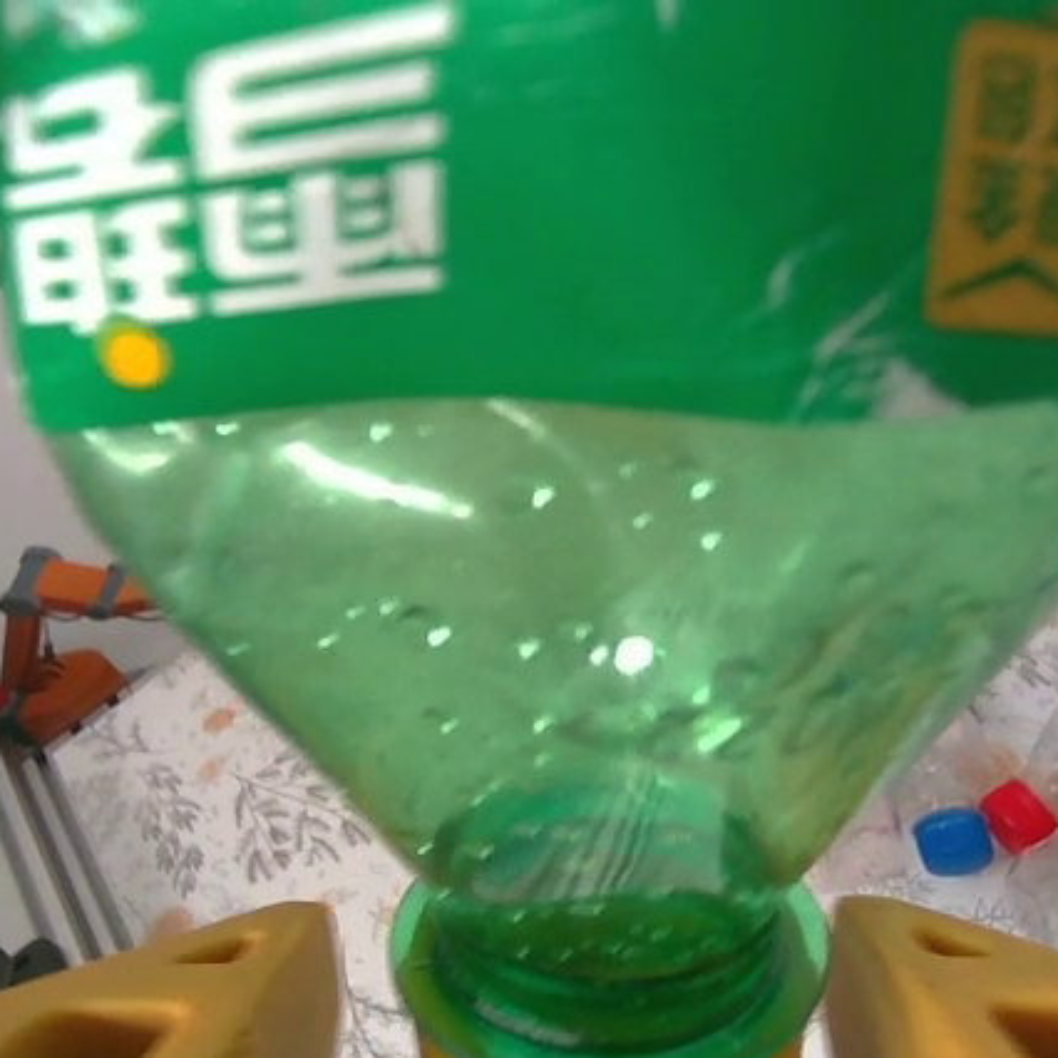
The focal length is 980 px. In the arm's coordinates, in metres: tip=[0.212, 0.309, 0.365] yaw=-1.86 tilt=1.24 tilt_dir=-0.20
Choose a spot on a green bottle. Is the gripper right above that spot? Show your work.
Green bottle: pixel (609, 403)
Spot straight below the gripper: (582, 950)
Offset right in the picture ≈ 0.018 m
Offset up in the picture ≈ 0.003 m
Picture right, in the arm's axes = (cos(yaw), sin(yaw)) = (cos(-1.86), sin(-1.86)) = (-0.285, -0.958)
Picture up, in the arm's axes = (-sin(yaw), cos(yaw)) = (0.958, -0.285)
Move = offset right × picture right + offset up × picture up = 0.018 × (-0.285, -0.958) + 0.003 × (0.958, -0.285) = (-0.002, -0.018) m
New position = tip + move = (0.212, 0.309) + (-0.002, -0.018) = (0.210, 0.291) m
Distance to move = √((-0.002)² + (-0.018)²) = 0.018 m
Lined up (within 0.02 m)? 0.018 < 0.02, so yes
